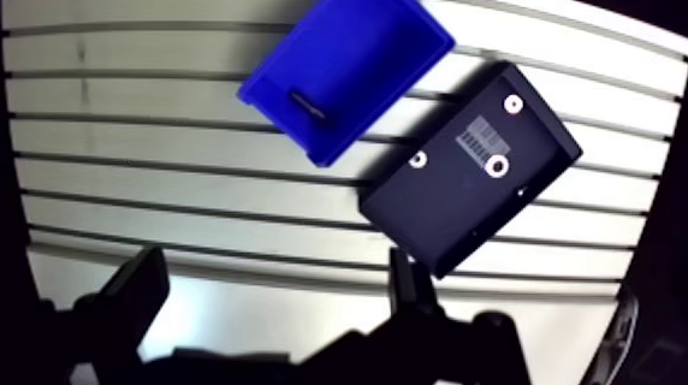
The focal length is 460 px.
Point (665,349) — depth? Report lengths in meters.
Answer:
1.82
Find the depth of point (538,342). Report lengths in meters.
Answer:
0.55
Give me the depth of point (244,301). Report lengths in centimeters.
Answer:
52
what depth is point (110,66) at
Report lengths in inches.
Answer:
17
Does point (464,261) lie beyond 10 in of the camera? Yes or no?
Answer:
Yes
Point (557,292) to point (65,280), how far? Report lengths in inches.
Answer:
25
